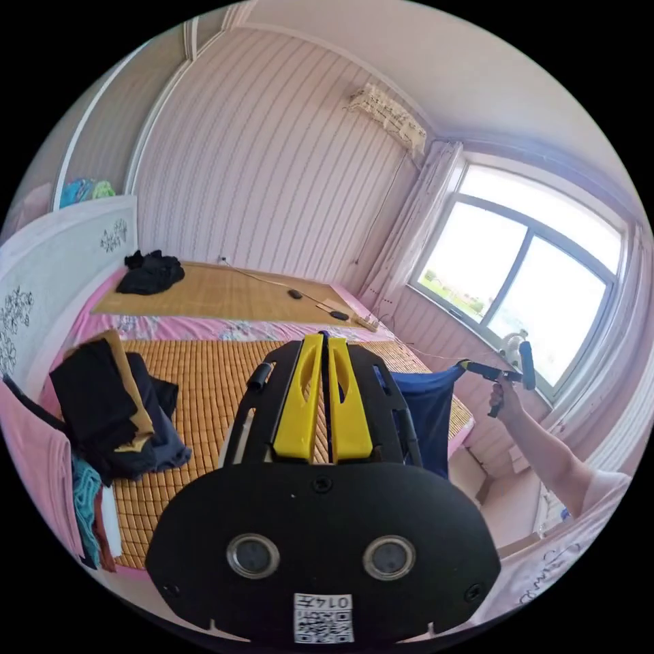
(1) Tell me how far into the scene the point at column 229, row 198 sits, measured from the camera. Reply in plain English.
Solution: The distance between the camera and the point at column 229, row 198 comes out to 1.45m.
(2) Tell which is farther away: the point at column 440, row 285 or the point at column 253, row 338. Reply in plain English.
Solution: Of the point at column 440, row 285 and the point at column 253, row 338, the camera is farther from the point at column 440, row 285.
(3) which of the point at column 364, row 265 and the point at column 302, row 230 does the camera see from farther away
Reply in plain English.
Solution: Comparing the point at column 364, row 265 with the point at column 302, row 230, the object at greater depth is the point at column 364, row 265.
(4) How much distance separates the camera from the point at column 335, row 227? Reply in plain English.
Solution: From the lens, the point at column 335, row 227 is about 2.19m away.
